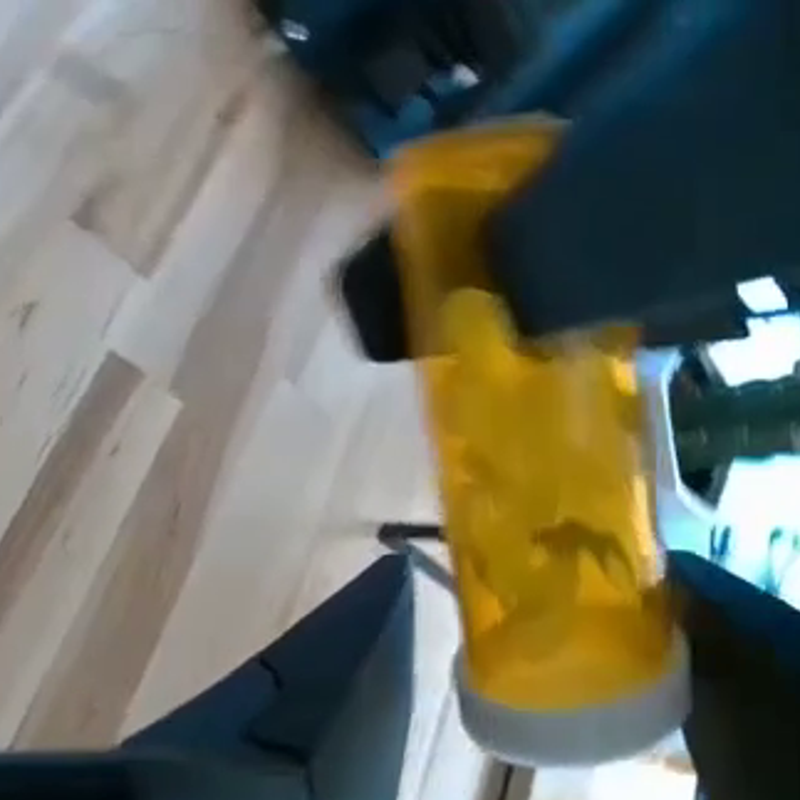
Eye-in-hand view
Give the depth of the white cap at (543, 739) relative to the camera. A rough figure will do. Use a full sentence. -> The estimated depth of the white cap at (543, 739) from the camera is 3 inches.
